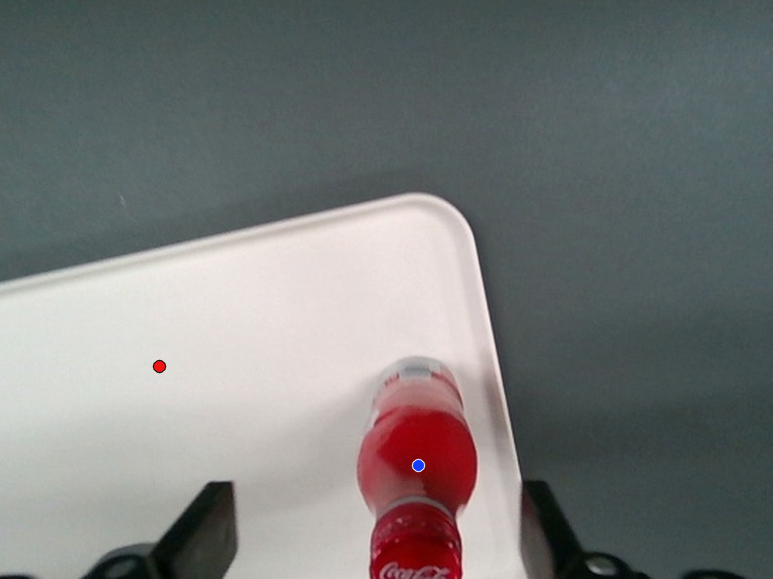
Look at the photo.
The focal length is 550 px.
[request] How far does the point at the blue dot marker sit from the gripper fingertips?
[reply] 0.038 m.
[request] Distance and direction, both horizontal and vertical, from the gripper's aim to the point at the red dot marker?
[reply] 0.131 m left, then 0.001 m up.
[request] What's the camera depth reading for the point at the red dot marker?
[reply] 0.309 m.
